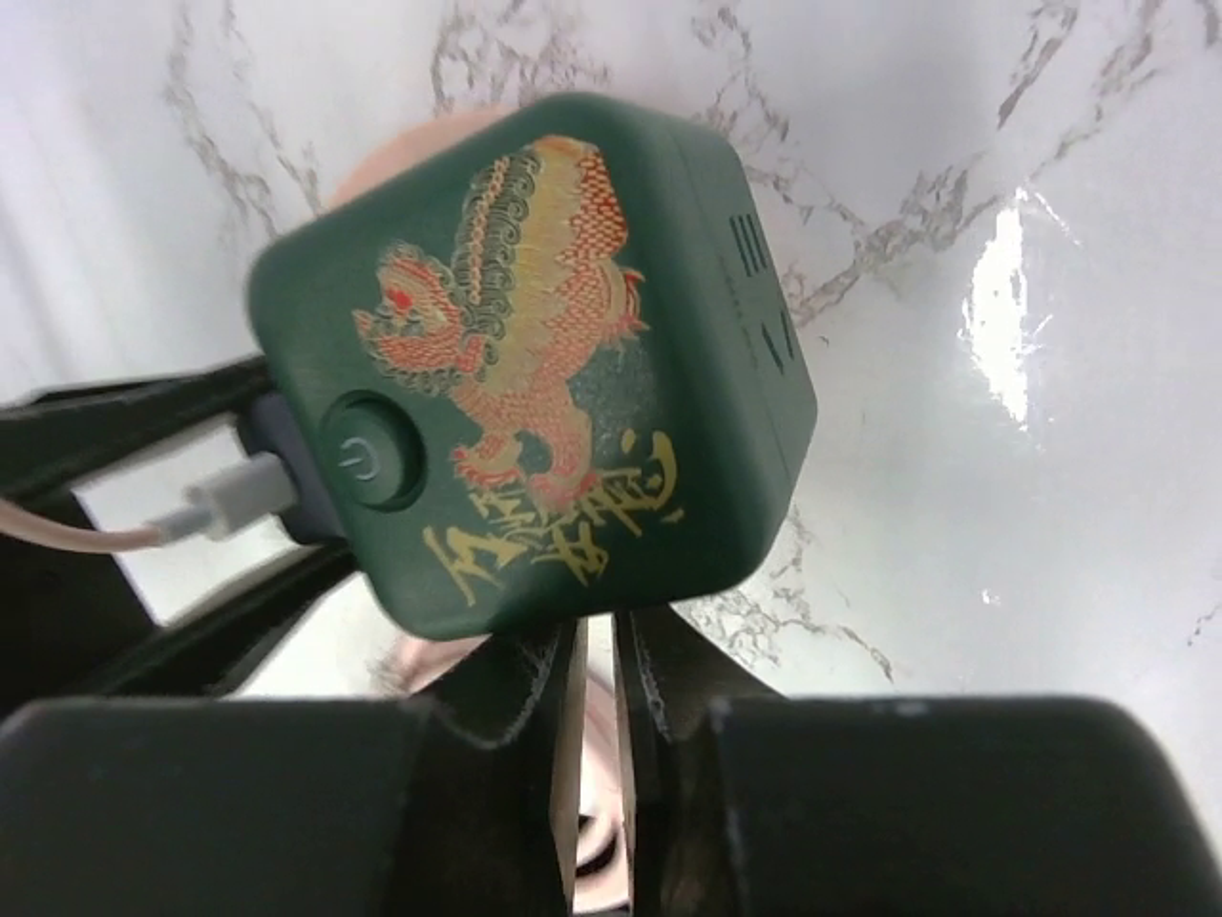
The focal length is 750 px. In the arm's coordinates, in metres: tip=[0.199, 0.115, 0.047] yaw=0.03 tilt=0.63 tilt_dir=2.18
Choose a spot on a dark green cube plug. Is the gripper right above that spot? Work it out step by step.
Dark green cube plug: pixel (531, 344)
Where the gripper would land: (655, 497)
Gap right in the image ≈ 0.014 m (measured in the arm's xy plane; from this camera angle, the point appears left of the landing spot)
Gap up in the image ≈ 0.054 m
Image right, in the arm's axes = (cos(yaw), sin(yaw)) = (cos(0.03), sin(0.03)) = (1.000, 0.030)
Image up, in the arm's axes = (-sin(yaw), cos(yaw)) = (-0.030, 1.000)
Move = gap right · image right + gap up · image up = 0.014 · (1.000, 0.030) + 0.054 · (-0.030, 1.000) = (0.012, 0.054) m
Goal = tip + move = (0.199, 0.115) + (0.012, 0.054) = (0.211, 0.169) m
Distance to move = √(0.012² + 0.054²) = 0.055 m
Lined up (within 0.02 m)? 0.055 ≥ 0.02, so no
